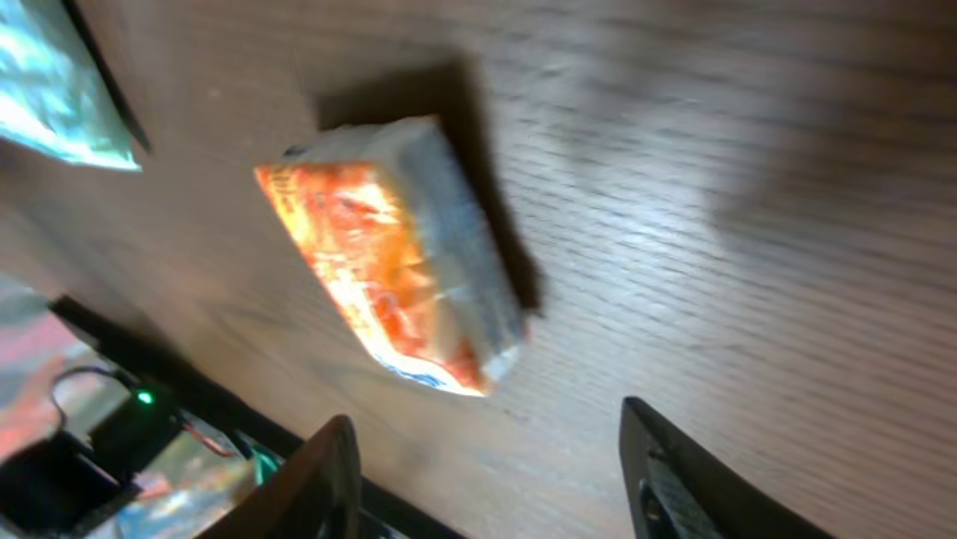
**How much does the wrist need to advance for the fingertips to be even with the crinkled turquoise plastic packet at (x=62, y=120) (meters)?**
0.108 m

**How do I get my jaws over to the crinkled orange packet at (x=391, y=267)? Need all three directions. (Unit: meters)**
Left by 0.020 m / up by 0.024 m / forward by 0.032 m

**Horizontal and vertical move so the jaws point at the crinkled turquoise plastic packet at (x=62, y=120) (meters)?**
Left by 0.150 m / up by 0.047 m

